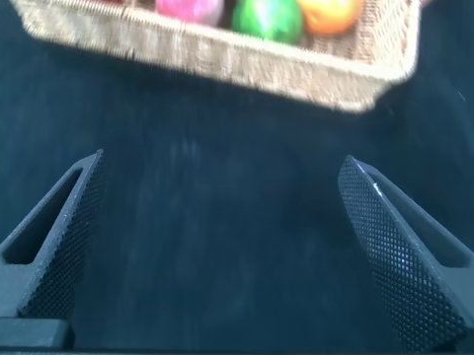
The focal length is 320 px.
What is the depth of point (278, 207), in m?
0.310
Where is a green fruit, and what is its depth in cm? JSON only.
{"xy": [266, 19], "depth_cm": 29.9}
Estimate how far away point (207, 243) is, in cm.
29.9
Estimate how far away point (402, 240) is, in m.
0.088
